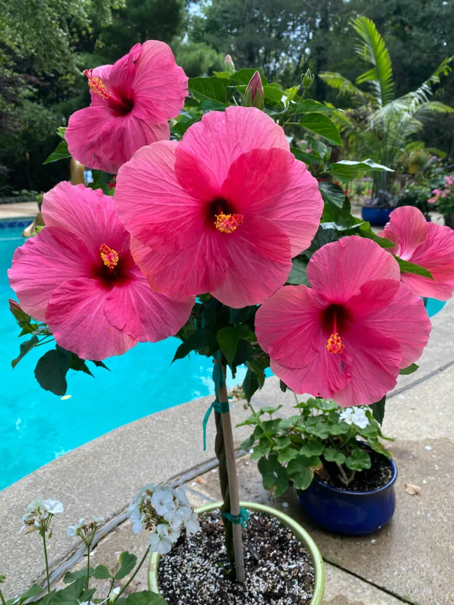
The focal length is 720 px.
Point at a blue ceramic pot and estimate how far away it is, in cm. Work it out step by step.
Position in the image: (350, 507)
Endpoints: (302, 507), (395, 506)
Size in the image = √((395 - 302)² + (507 - 506)²) = 93 px
Real size ≈ 17.9 cm
Distance = focal length × real size / size in the image = 720 × 17.9 / 93 = 138.6 cm
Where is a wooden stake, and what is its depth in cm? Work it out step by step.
Position in the image: (232, 485)
Endpoints: (223, 367), (242, 581)
Size in the image = √((242 - 223)² + (581 - 367)²) = 215 px
Real size ≈ 31.7 cm
Distance = focal length × real size / size in the image = 720 × 31.7 / 215 = 106.2 cm
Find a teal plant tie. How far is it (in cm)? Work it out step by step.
Position in the image: (218, 409)
Endpoints: (203, 451), (221, 401)
Size in the image = √((221 - 203)² + (451 - 401)²) = 53 px
Real size ≈ 7.4 cm
Distance = focal length × real size / size in the image = 720 × 7.4 / 53 = 100.5 cm
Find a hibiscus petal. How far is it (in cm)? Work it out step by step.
Position in the image: (230, 137)
Endpoints: (184, 150), (278, 126)
Size in the image = √((278 - 184)² + (150 - 126)²) = 97 px
Real size ≈ 8.9 cm
Distance = focal length × real size / size in the image = 720 × 8.9 / 97 = 66.1 cm
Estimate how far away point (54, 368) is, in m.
0.78
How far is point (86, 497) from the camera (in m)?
1.50
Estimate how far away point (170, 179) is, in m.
0.66
